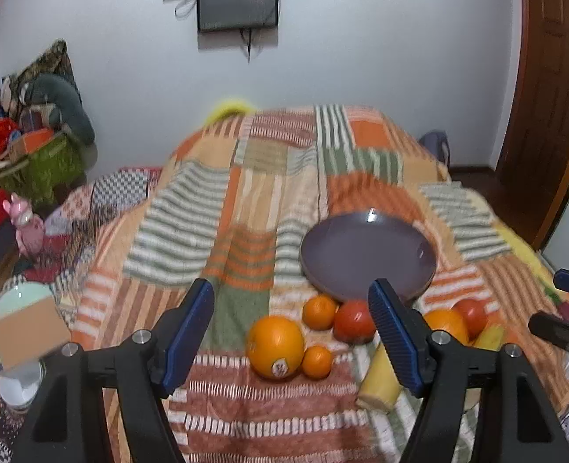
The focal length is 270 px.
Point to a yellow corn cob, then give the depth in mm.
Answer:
[377, 382], 198 mm

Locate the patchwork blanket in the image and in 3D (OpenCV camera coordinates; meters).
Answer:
(247, 202), at (-0.066, -0.051, 0.478)

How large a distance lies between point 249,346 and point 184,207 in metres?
0.290

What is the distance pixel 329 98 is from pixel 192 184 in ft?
3.890

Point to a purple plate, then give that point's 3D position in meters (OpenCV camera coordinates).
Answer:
[368, 255], at (0.119, 0.035, 0.373)

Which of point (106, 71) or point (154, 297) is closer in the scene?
point (154, 297)

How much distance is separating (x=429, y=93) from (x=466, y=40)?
1.739ft

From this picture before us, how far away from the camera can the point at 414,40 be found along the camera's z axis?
117.0cm

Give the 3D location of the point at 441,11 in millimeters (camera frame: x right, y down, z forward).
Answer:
(973, -1345, 1030)

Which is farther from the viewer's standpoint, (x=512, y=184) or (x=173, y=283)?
(x=512, y=184)

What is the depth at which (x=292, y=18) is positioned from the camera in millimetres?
1062

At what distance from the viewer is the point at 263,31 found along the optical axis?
1.092m

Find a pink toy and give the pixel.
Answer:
[25, 223]

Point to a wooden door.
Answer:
(555, 83)

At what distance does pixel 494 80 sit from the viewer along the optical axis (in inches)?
52.70

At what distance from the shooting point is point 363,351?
9.95 inches

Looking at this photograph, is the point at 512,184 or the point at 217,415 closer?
the point at 217,415

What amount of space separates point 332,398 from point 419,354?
19.0 cm

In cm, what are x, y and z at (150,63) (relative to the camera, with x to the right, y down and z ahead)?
(-71.5, -86.0, 108.5)

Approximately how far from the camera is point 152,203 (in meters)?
0.407

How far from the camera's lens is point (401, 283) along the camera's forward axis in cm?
32.0

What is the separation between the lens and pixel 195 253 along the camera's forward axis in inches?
15.48
